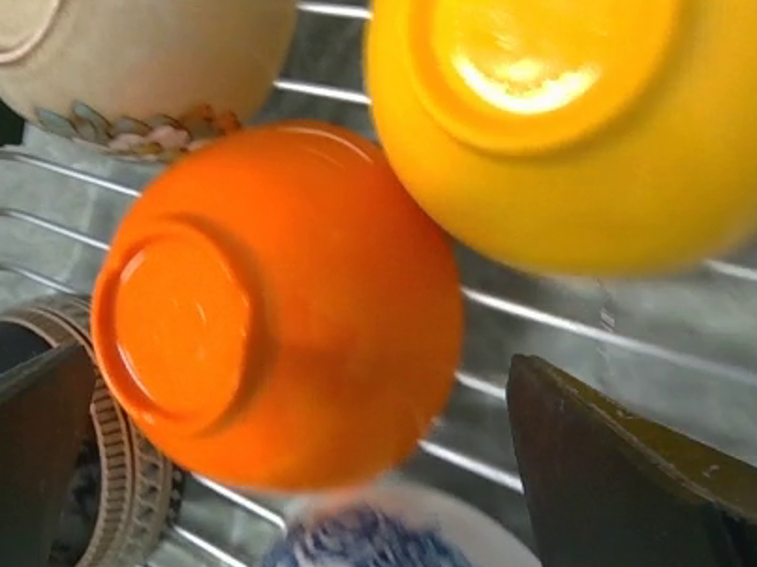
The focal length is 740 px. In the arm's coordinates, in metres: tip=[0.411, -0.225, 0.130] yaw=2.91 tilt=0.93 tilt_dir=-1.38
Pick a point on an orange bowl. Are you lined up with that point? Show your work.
Orange bowl: at (277, 323)
Where the gripper would land if it went straight down: (381, 344)
Error right in the image: about -0.020 m
Error up in the image: about 0.006 m
Image right, in the arm's axes = (cos(yaw), sin(yaw)) = (cos(2.91), sin(2.91)) = (-0.973, 0.230)
Image up, in the arm's axes = (-sin(yaw), cos(yaw)) = (-0.230, -0.973)
Move = error right * image right + error up * image up = -0.020 * (-0.973, 0.230) + 0.006 * (-0.230, -0.973) = (0.018, -0.010) m
New position = tip + move = (0.411, -0.225) + (0.018, -0.010) = (0.429, -0.235) m
Distance to move = sqrt(0.018^2 + (-0.010)^2) = 0.021 m
Lined up (within 0.02 m)? 0.021 >= 0.02, so no
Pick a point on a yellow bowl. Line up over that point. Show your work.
Yellow bowl: at (618, 32)
Where the gripper would land if it went straight down: (381, 344)
Error right in the image: about 0.058 m
Error up in the image: about 0.062 m
Image right, in the arm's axes = (cos(yaw), sin(yaw)) = (cos(2.91), sin(2.91)) = (-0.973, 0.230)
Image up, in the arm's axes = (-sin(yaw), cos(yaw)) = (-0.230, -0.973)
Move = error right * image right + error up * image up = 0.058 * (-0.973, 0.230) + 0.062 * (-0.230, -0.973) = (-0.071, -0.047) m
New position = tip + move = (0.411, -0.225) + (-0.071, -0.047) = (0.340, -0.272) m
Distance to move = sqrt((-0.071)^2 + (-0.047)^2) = 0.085 m
Lined up to begin with (within 0.02 m)? 0.085 >= 0.02, so no
